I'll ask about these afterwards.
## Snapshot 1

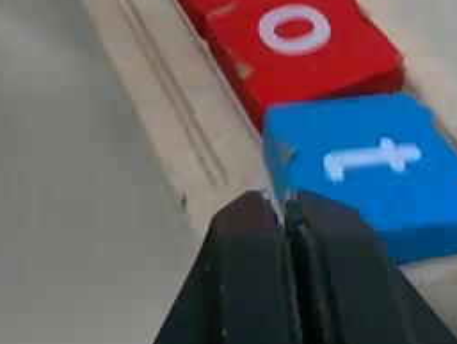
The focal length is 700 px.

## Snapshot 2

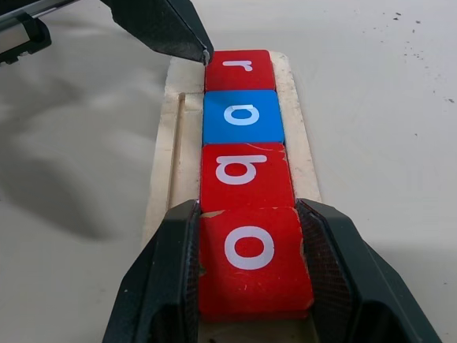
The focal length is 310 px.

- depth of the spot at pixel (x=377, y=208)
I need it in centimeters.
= 12
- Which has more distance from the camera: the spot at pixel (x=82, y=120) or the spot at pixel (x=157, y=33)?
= spot at pixel (x=82, y=120)
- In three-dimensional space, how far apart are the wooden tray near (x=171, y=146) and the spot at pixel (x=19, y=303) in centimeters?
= 8
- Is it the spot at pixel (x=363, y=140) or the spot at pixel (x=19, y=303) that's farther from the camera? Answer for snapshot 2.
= spot at pixel (x=363, y=140)
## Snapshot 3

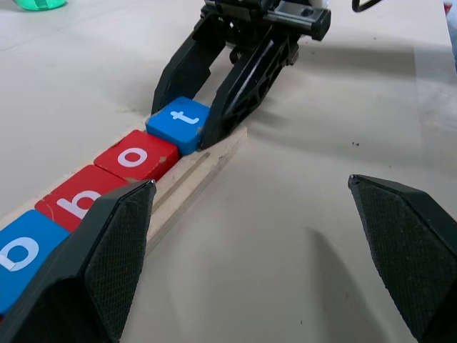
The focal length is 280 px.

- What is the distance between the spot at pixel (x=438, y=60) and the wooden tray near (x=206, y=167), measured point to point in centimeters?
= 27
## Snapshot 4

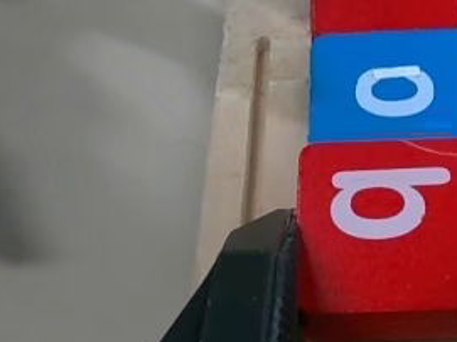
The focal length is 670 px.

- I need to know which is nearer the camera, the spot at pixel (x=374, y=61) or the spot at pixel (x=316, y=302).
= spot at pixel (x=316, y=302)
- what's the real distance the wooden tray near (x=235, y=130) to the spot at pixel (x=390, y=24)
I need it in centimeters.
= 4
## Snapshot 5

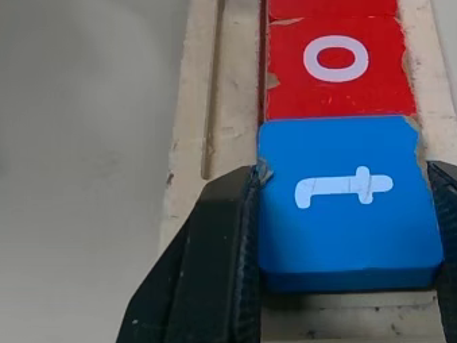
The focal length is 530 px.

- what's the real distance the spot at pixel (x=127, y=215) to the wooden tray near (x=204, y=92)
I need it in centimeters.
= 3
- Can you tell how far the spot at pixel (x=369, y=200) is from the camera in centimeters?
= 9
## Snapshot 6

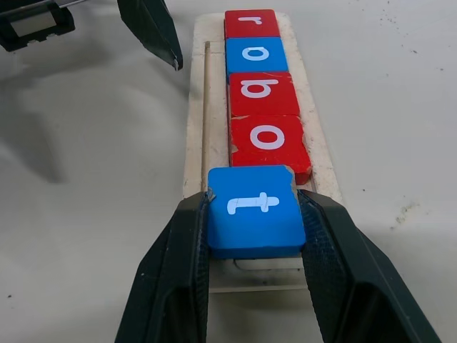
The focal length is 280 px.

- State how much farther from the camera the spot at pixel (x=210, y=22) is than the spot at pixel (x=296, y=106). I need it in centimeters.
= 5
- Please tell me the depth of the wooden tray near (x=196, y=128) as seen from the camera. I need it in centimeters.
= 13
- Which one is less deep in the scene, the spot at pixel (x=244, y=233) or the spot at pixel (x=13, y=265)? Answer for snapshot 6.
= spot at pixel (x=244, y=233)
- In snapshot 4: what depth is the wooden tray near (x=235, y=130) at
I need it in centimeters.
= 13
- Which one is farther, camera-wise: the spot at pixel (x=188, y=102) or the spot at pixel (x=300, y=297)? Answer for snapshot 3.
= spot at pixel (x=188, y=102)
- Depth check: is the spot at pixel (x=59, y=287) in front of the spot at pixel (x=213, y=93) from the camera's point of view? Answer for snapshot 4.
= Yes
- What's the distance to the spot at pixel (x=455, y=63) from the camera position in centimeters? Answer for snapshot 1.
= 16
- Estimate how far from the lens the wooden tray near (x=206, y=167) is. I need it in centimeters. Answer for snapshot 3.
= 15
